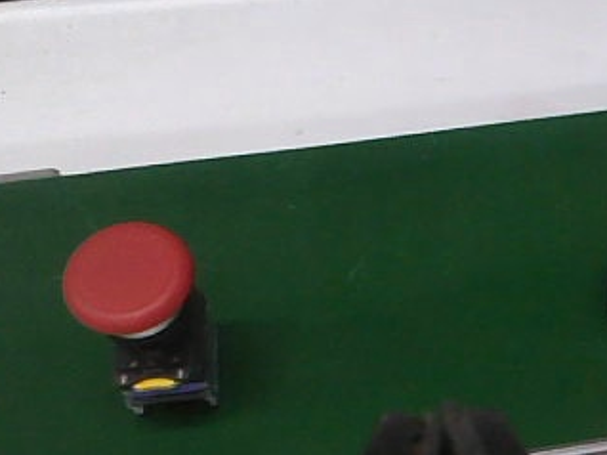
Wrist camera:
- If the green conveyor belt at pixel (x=405, y=272) drifted to the left in the image and the red button at pixel (x=130, y=278) didn't move, would the two get closer horizontally?
- Yes
- Which edge of the image, right or left, should be trimmed inward to remove the green conveyor belt at pixel (x=405, y=272) while keeping the red button at pixel (x=130, y=278)?
- Right
